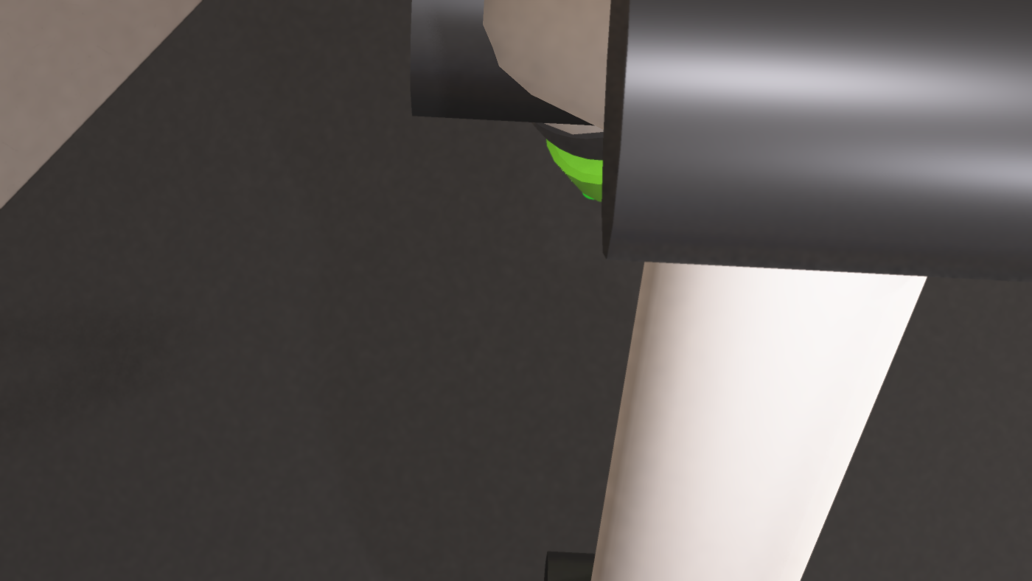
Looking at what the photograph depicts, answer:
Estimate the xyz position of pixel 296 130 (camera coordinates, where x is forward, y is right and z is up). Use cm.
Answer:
(116.7, -13.1, 9.6)

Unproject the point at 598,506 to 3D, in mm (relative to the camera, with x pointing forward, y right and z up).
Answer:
(1034, 44, -115)

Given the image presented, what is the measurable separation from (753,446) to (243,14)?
2.500ft

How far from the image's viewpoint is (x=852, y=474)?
105.0cm

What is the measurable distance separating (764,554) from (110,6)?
6.168 ft

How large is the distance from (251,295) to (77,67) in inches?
49.74

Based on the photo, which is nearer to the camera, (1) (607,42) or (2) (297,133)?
(1) (607,42)

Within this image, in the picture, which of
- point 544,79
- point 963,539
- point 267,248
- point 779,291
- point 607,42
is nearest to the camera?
point 779,291

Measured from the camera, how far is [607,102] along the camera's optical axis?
1.530 feet

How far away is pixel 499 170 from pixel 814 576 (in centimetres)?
30.9

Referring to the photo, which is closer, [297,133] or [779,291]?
[779,291]

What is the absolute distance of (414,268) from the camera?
111.5 centimetres

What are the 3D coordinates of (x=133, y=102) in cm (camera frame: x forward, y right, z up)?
(117.5, -23.1, 11.3)

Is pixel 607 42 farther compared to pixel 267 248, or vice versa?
pixel 267 248

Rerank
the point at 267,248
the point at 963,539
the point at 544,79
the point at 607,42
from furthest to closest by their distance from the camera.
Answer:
the point at 267,248
the point at 963,539
the point at 544,79
the point at 607,42

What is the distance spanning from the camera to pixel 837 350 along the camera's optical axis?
1.570ft

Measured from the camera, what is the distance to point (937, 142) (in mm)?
393

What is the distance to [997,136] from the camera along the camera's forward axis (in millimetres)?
392

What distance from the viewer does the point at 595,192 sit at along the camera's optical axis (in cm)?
83.6

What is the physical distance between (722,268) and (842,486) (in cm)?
61.2

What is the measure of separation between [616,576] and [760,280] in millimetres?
224

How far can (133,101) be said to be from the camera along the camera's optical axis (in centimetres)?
117.6

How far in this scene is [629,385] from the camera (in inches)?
22.25
